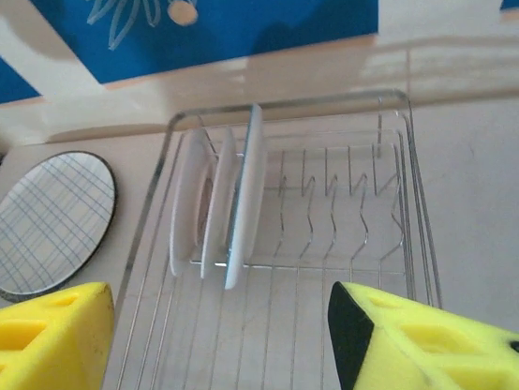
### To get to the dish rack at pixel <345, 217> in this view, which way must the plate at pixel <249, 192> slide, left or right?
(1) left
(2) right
2

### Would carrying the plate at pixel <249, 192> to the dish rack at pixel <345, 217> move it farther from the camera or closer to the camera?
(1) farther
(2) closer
1

